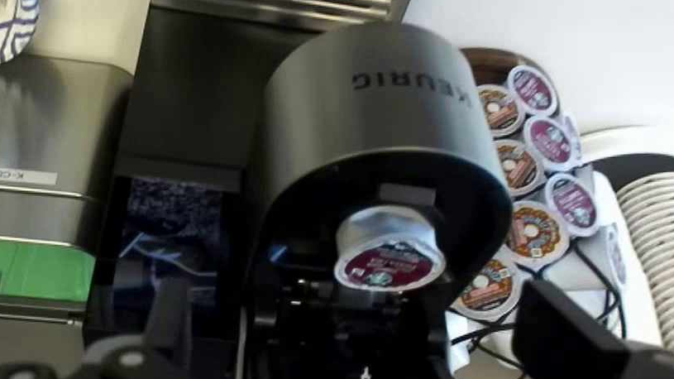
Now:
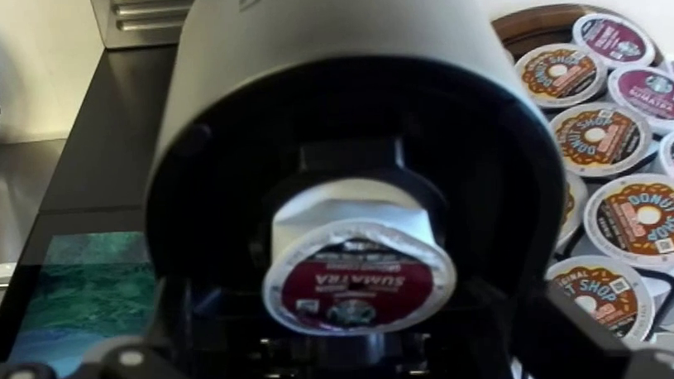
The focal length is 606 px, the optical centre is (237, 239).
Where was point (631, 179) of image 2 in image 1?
[525, 203]
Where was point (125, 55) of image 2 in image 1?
[164, 13]
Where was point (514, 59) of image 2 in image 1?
hidden
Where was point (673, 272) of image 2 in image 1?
[536, 269]
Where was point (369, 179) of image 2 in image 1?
[409, 208]
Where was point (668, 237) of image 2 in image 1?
[539, 247]
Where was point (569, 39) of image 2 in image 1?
[503, 81]
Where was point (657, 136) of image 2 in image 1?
[546, 174]
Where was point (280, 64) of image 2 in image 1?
[390, 145]
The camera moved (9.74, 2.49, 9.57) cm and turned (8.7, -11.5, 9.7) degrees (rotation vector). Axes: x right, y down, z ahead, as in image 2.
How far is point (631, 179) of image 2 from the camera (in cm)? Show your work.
Same point in image 1: (525, 203)
Lens distortion: small
Corrected for the turn = (525, 203) rotated by (-8.7, 11.5, -9.7) degrees = (686, 231)
Parallax in x = 686 − 631 = 55 px
Pixels from centre = 686 − 237 = 449 px
Depth = (focal length × move right − pixels from centre × move ahead) / parallax = (606 × 9.74 − 449 × 9.57) / 55 = (5902.44 − 4296.93) / 55 = 1605.51 / 55 = 29.2 cm
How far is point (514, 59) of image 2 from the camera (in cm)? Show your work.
Same point in image 1: hidden, so can't triangulate
Depth by eye ≈ 41.2 cm
